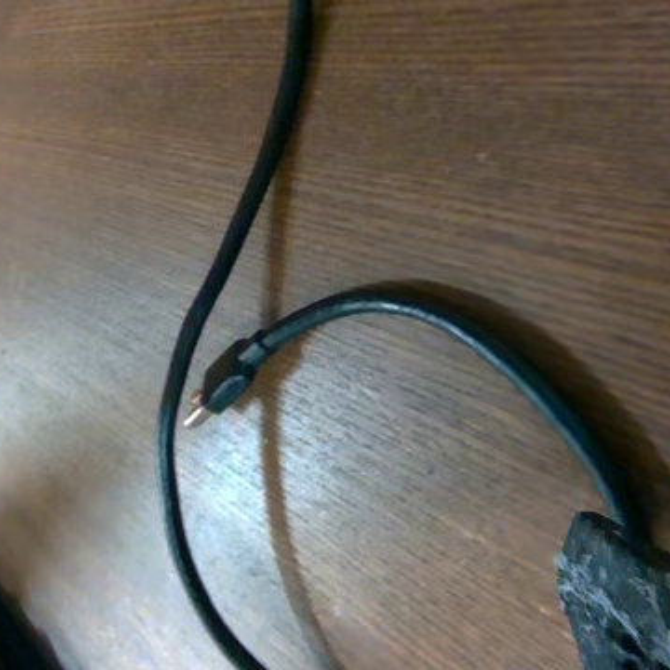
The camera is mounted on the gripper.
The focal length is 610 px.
1. Is the target, the small plug near (229, 373), left or right of where the fingers are?
Pretty sure it's left.
2. How far is the small plug near (229, 373) in front of your fingers, counting only the direction they point?
0.078 metres forward.
